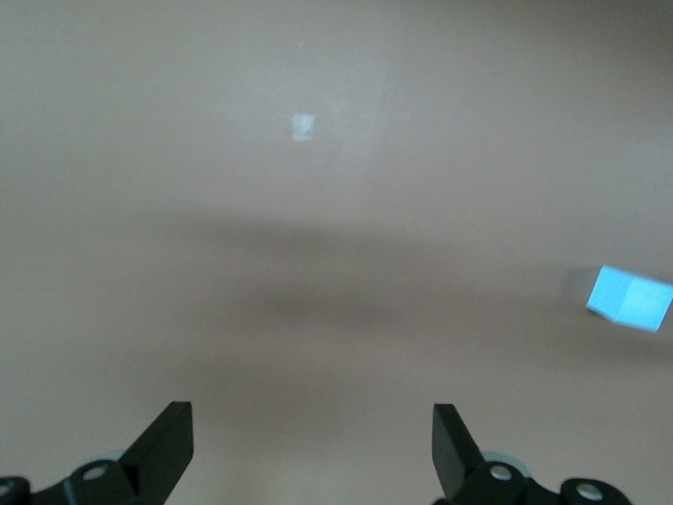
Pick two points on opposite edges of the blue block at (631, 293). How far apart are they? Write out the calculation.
Real size: about 6.4 cm
Edges: (623, 324), (637, 276)
Size in the image = sqrt((637 - 623)^2 + (324 - 276)^2) = 50 px
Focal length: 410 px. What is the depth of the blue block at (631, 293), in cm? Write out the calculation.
Distance from the camera = focal length * real size / size in the image = 410 * 6.4 / 50 = 52.5 cm
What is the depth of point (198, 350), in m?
0.564
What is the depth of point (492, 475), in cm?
10.3
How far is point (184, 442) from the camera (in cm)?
14.6
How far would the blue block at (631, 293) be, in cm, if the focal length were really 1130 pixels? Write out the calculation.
Distance from the camera = focal length * real size / size in the image = 1130 * 6.4 / 50 = 144.6 cm
